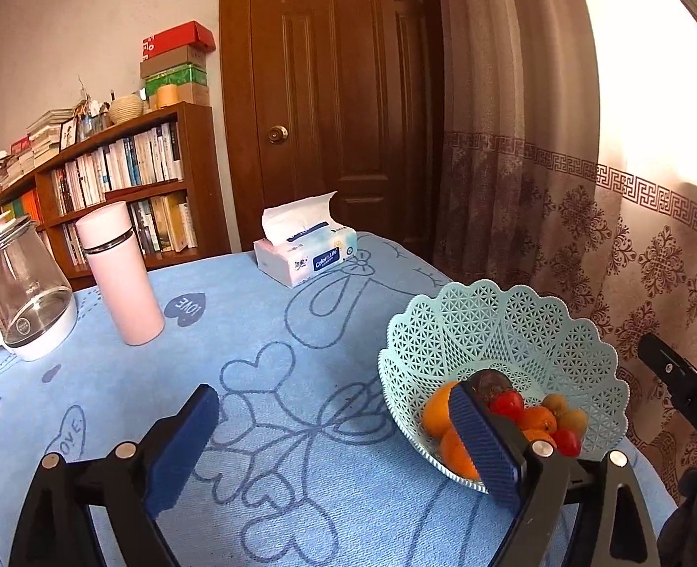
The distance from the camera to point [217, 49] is 82 centimetres.
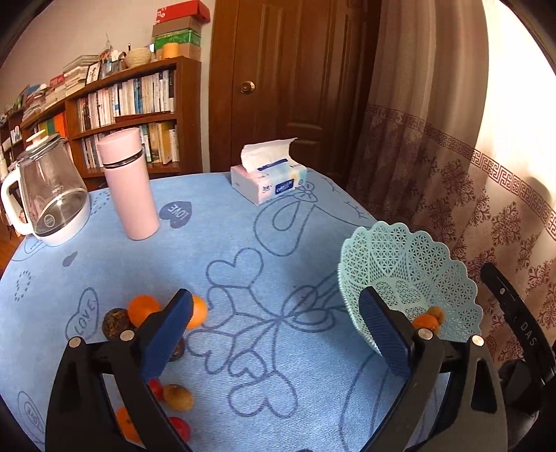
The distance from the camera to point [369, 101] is 76 centimetres.
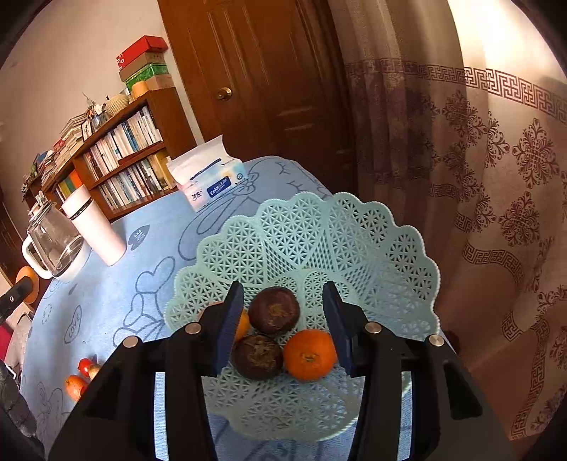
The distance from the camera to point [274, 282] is 22 centimetres.
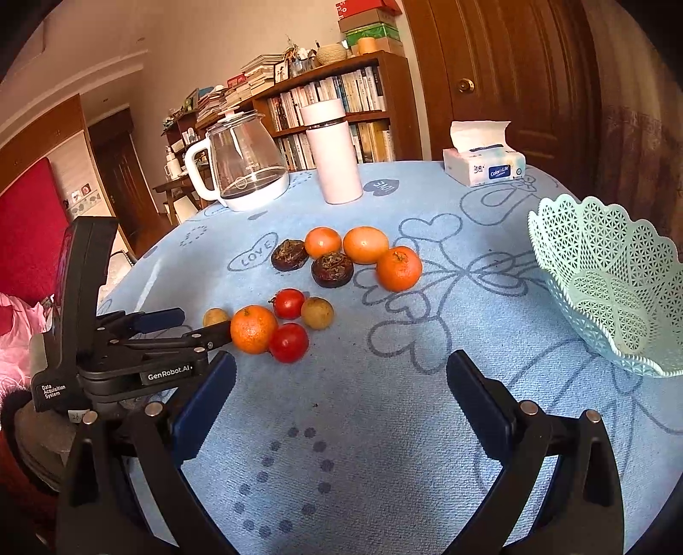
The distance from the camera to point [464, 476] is 10 centimetres.
